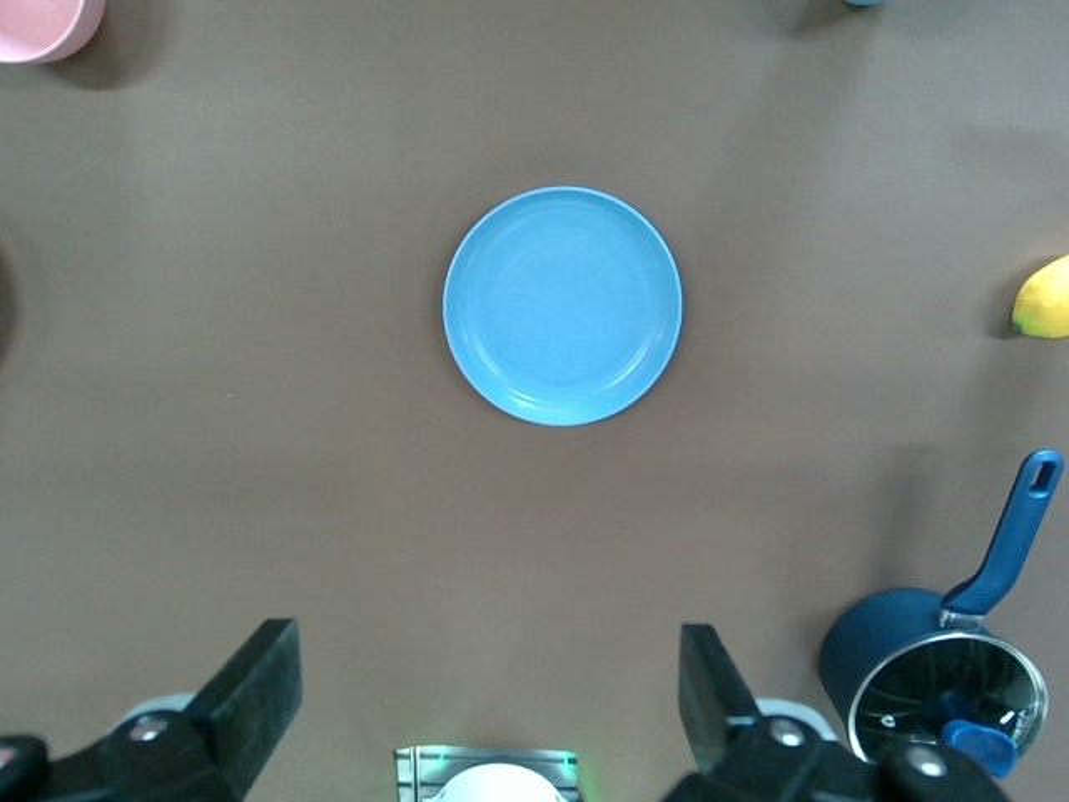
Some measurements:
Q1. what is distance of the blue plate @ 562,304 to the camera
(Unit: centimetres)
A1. 55.4

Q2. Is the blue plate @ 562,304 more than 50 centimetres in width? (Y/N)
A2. N

